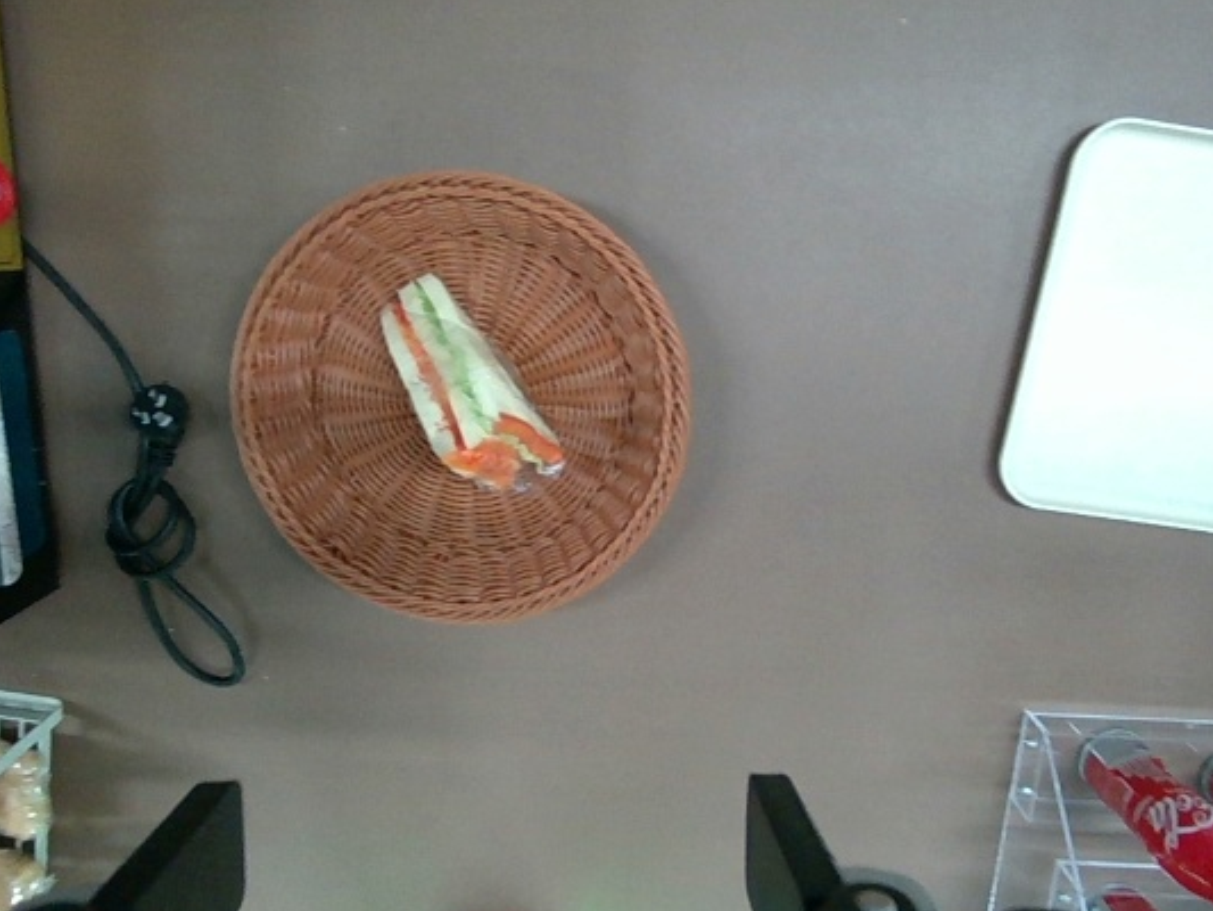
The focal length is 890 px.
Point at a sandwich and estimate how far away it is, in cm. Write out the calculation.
Pixel: (465, 388)
Edge pixels: (421, 423), (502, 364)
Apparent size = sqrt((502 - 421)**2 + (423 - 364)**2) = 100 px
Physical size ~ 5.9 cm
Depth = focal length * physical size / apparent size = 890 * 5.9 / 100 = 52.5 cm
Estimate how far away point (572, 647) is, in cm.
65.2
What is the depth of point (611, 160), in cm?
58.3
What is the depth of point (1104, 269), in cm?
59.4
